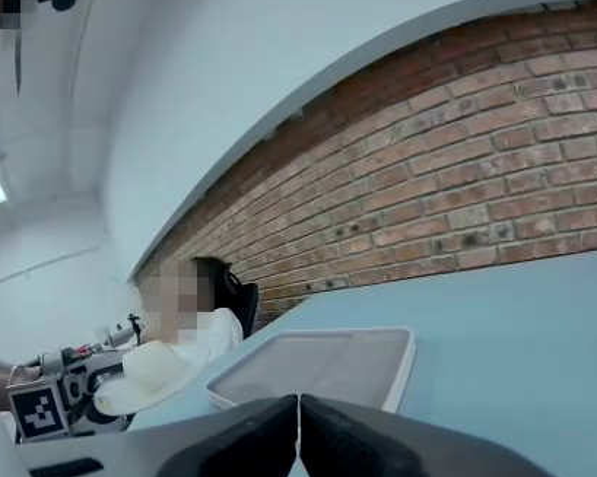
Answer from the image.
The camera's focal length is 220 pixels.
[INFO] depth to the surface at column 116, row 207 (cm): 227.4
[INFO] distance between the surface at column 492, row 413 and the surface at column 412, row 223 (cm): 57.7
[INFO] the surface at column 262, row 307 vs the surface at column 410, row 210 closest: surface at column 410, row 210
